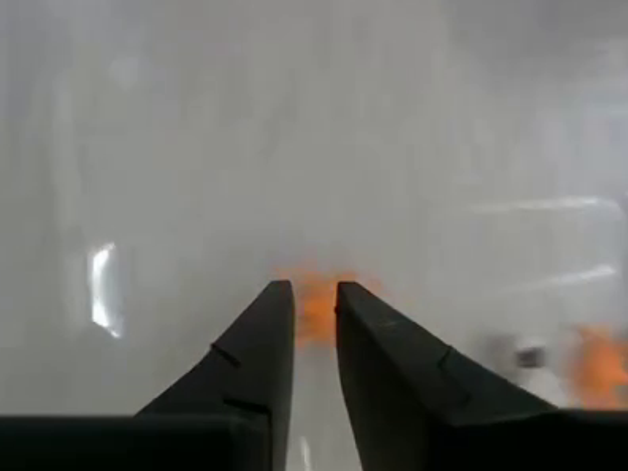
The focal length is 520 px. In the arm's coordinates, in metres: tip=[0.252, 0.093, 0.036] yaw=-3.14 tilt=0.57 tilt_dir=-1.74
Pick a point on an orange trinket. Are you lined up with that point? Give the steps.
Orange trinket: pixel (316, 317)
Going straight down, the gripper lands at: (295, 317)
Gap right in the picture ≈ 0.006 m
Gap up in the picture ≈ 0.000 m
Picture right, in the arm's axes = (cos(yaw), sin(yaw)) = (cos(-3.14), sin(-3.14)) = (-1.000, -0.002)
Picture up, in the arm's axes = (-sin(yaw), cos(yaw)) = (0.002, -1.000)
Move = gap right × picture right + gap up × picture up = 0.006 × (-1.000, -0.002) + 0.000 × (0.002, -1.000) = (-0.006, 0.000) m
Goal = tip + move = (0.252, 0.093) + (-0.006, 0.000) = (0.246, 0.093) m
Distance to move = √((-0.006)² + 0.000²) = 0.006 m
Lined up (within 0.02 m)? 0.006 < 0.02, so yes
